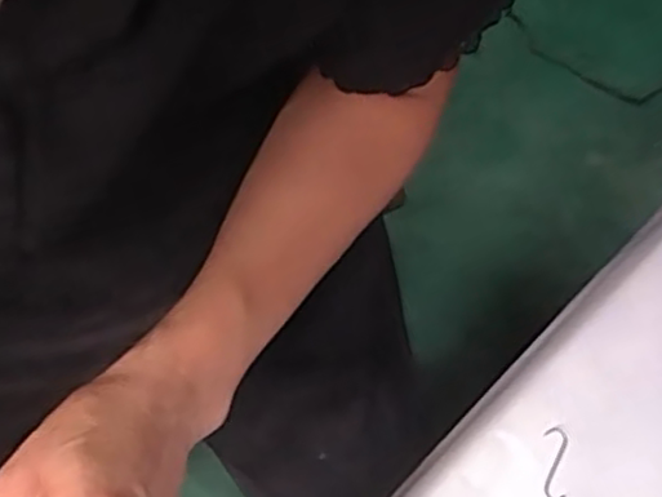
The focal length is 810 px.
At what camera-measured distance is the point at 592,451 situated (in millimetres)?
417

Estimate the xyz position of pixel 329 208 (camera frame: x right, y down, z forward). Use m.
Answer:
(-0.001, -0.018, 0.370)

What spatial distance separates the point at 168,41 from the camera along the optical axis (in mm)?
253

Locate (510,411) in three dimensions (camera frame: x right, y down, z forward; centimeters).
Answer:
(9.5, 8.6, 43.1)

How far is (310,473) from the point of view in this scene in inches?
22.49

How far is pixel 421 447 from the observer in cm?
58.2

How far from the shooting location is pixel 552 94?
4.809ft

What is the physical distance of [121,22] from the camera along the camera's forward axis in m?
0.249

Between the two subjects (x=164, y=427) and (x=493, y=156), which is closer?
(x=164, y=427)

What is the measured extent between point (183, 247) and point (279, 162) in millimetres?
99

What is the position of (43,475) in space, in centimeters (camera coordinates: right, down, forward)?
(-9.8, 7.7, 27.5)

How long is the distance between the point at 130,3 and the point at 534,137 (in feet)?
4.168

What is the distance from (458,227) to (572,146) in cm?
23.9

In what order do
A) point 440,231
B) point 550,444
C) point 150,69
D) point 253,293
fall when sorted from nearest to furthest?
point 150,69
point 253,293
point 550,444
point 440,231

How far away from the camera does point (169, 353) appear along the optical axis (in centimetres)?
32.0

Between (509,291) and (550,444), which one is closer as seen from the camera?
(550,444)

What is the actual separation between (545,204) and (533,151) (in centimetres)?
11.9

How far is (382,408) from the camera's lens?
0.568 m

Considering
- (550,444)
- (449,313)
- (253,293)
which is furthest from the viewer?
(449,313)

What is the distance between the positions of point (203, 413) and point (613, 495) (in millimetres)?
216

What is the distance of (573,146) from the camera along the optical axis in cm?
139.4

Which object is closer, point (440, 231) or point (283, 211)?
point (283, 211)

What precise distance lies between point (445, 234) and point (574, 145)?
270mm
